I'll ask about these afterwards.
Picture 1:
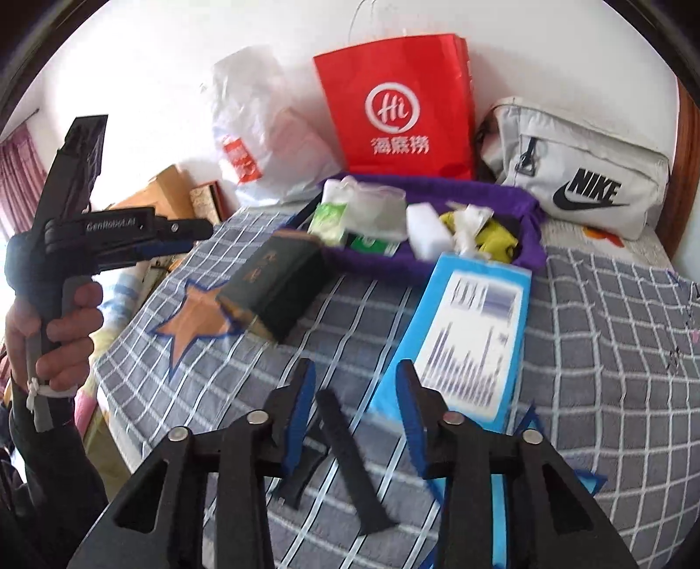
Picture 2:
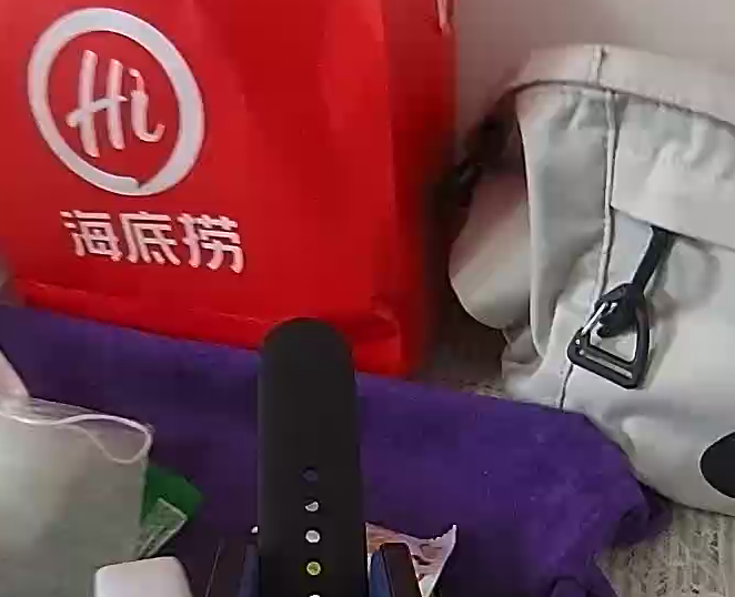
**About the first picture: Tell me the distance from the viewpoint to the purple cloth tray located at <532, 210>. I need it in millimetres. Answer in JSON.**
{"result_mm": 293}

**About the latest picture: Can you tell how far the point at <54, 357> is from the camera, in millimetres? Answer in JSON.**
{"result_mm": 336}

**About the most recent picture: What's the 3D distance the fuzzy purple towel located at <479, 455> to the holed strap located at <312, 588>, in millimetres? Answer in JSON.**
{"result_mm": 170}

